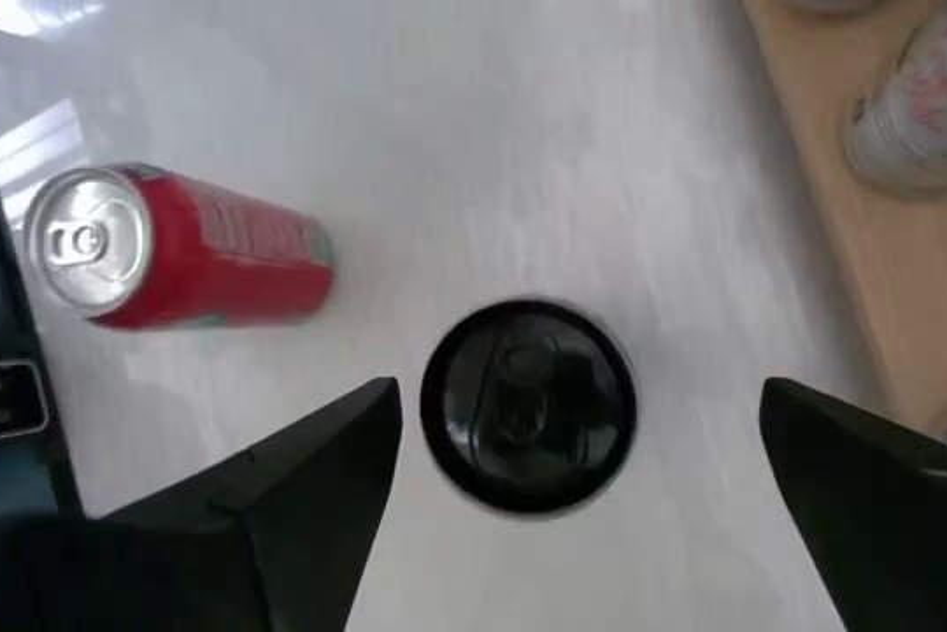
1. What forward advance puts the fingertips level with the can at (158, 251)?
approximately 0.10 m
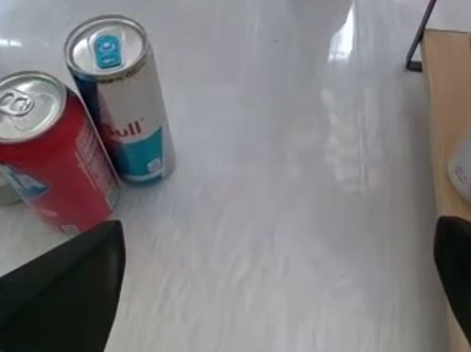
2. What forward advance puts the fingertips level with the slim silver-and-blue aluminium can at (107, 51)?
approximately 0.19 m
